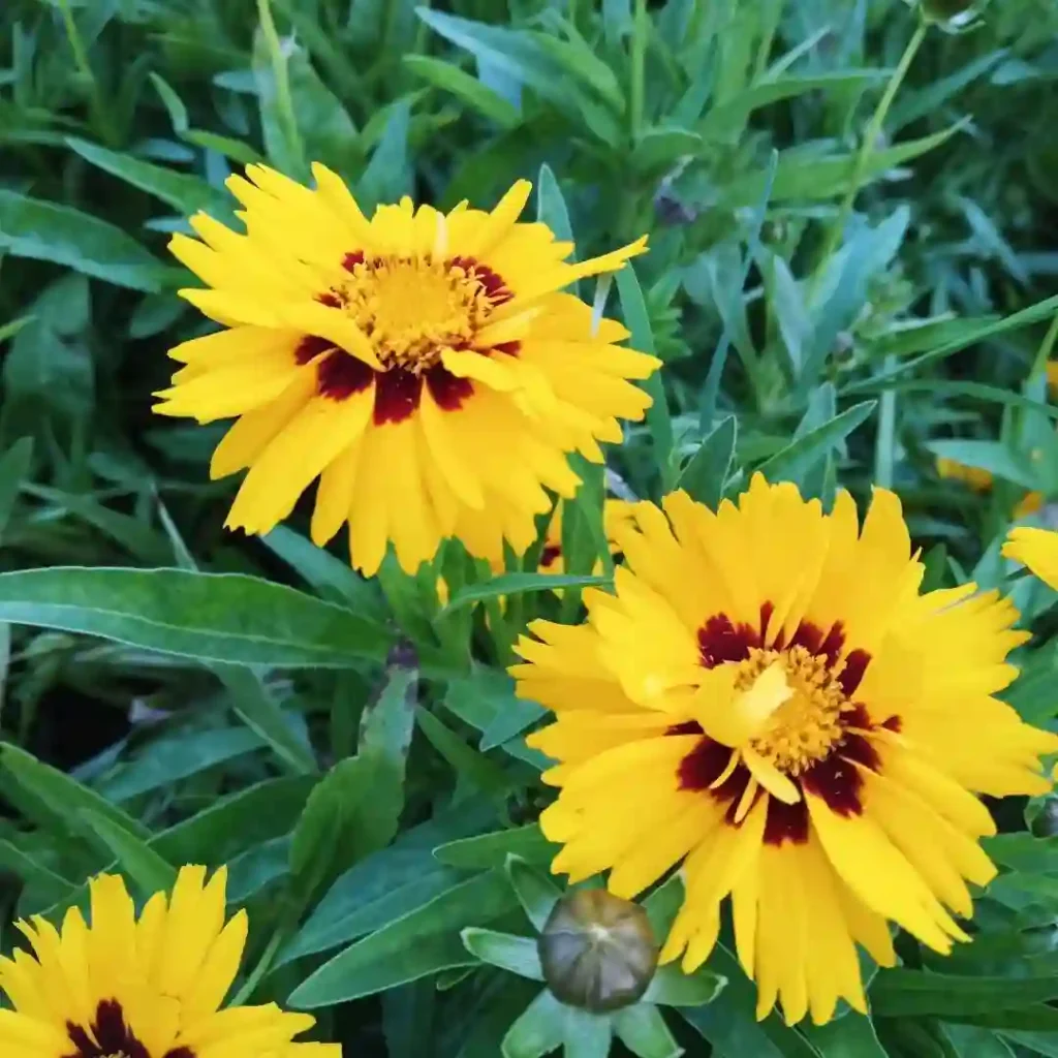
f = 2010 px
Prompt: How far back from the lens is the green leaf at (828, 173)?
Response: That's 271 mm.

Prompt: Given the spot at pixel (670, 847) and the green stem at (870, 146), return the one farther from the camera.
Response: Looks like the green stem at (870, 146).

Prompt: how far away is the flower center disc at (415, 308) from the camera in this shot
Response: The flower center disc at (415, 308) sits about 204 mm away.

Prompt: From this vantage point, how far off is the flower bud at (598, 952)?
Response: It's 183 mm away.

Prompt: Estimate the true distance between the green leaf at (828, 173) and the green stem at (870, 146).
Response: It's about 24 mm.

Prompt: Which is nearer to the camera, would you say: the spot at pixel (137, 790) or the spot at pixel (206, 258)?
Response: The spot at pixel (206, 258) is closer to the camera.

